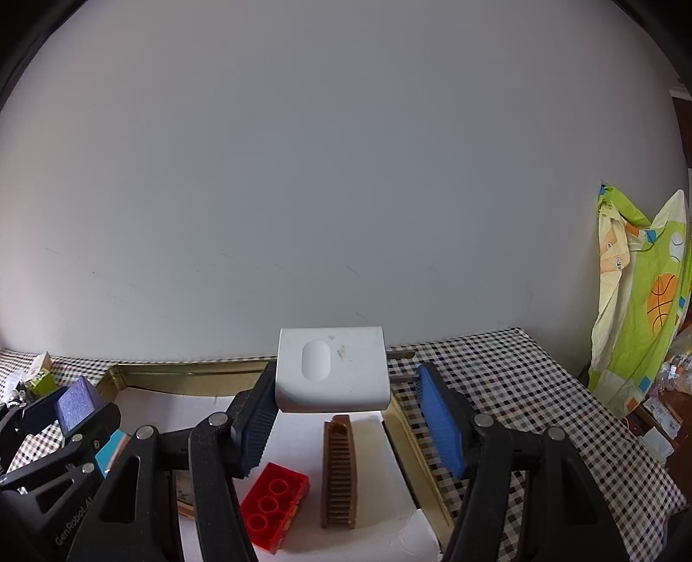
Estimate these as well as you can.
Hey, which is nearer the camera, the white charger or the white paper liner?
=> Should be the white charger.
Measure the width of the white charger from the image.
=> 1.7 inches or so.
From the white charger at column 332, row 374, how far is the comb at column 339, row 470?
=> About 4.4 inches apart.
